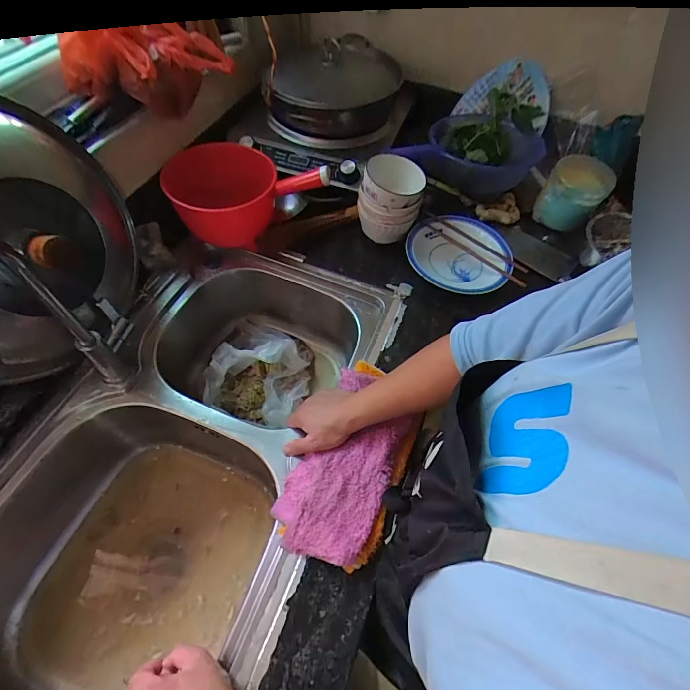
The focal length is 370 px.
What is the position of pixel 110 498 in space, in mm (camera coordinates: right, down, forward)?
(-407, 266, 645)

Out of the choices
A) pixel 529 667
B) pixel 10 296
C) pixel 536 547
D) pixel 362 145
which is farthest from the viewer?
pixel 362 145

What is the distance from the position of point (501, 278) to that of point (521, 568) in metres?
0.588

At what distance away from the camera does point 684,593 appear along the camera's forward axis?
13.7cm

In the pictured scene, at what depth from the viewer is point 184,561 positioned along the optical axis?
0.613 m

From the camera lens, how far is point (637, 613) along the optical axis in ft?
0.468

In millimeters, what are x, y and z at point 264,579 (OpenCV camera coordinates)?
(-100, 288, 457)

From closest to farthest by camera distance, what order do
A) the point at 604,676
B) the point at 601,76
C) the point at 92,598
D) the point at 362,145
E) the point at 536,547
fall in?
1. the point at 604,676
2. the point at 536,547
3. the point at 92,598
4. the point at 362,145
5. the point at 601,76

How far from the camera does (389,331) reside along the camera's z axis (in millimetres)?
645

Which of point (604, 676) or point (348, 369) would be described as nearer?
point (604, 676)

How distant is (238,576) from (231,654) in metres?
0.184

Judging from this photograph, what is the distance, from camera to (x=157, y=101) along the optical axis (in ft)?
2.032

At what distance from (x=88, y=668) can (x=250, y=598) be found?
29.6cm

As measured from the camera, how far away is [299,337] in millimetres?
828

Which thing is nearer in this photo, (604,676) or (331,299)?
(604,676)

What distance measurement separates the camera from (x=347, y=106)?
2.366 ft

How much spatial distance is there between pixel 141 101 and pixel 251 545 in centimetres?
75.3

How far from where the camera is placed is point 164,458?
0.679 meters

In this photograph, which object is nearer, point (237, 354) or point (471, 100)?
point (237, 354)

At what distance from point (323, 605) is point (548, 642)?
347mm

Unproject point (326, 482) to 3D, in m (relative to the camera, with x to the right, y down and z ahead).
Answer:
(-0.025, 0.179, 0.484)

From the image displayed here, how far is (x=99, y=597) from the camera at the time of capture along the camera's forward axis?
572mm

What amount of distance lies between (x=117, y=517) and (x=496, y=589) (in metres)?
0.663
